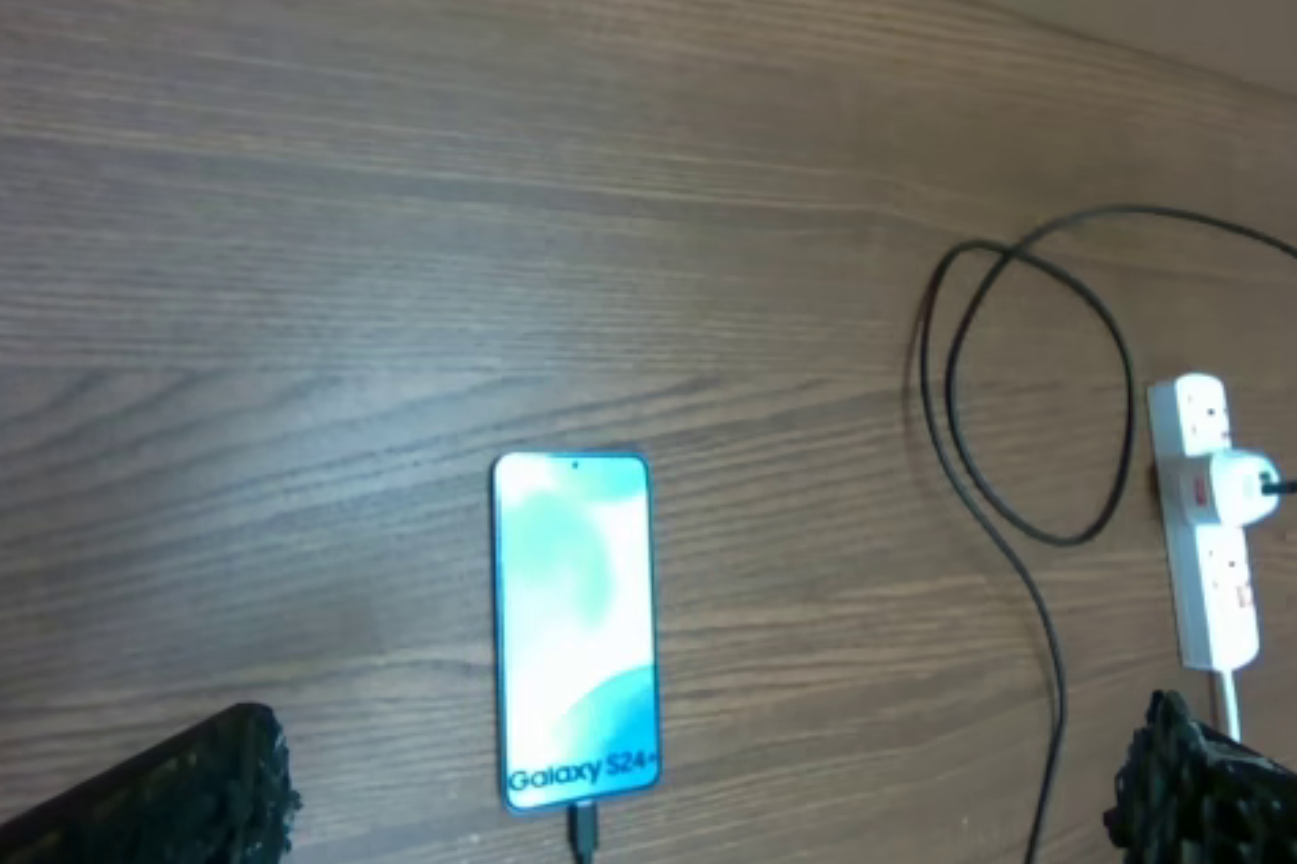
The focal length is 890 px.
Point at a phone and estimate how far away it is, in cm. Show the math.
Location: (576, 636)
Endpoints: (570, 454), (582, 800)
Apparent span = sqrt((582 - 570)^2 + (800 - 454)^2) = 346 px
Actual span: about 15.7 cm
Depth = focal length * actual span / apparent span = 890 * 15.7 / 346 = 40.4 cm
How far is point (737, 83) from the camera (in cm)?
49.3
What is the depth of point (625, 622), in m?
0.418
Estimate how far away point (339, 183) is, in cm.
38.5
